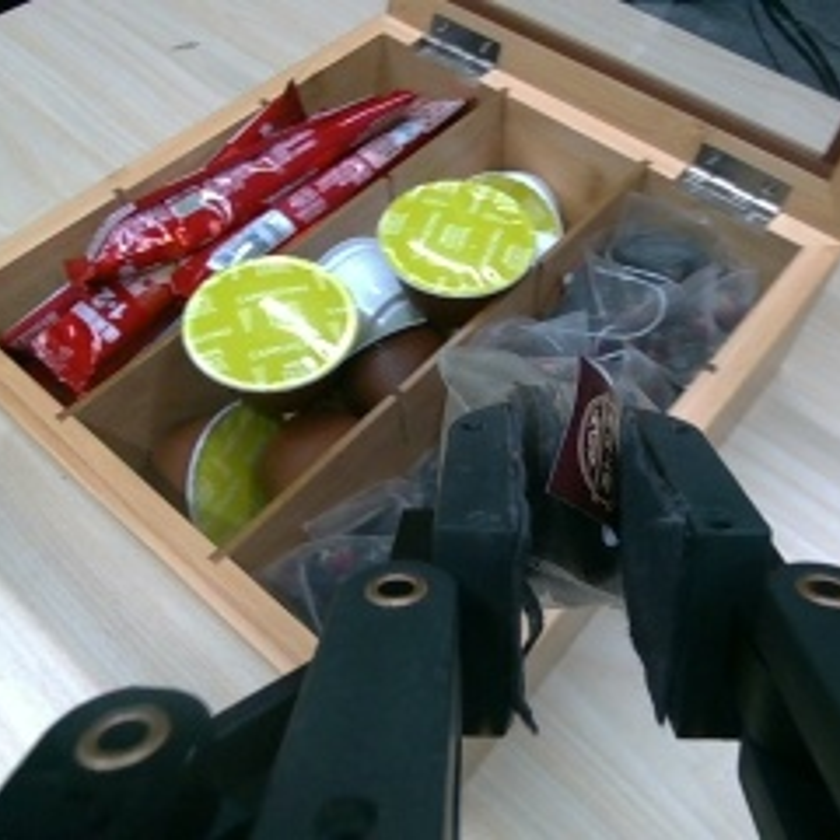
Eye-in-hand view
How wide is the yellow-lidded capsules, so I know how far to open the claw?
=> roughly 54 millimeters
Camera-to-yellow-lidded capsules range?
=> roughly 235 millimeters
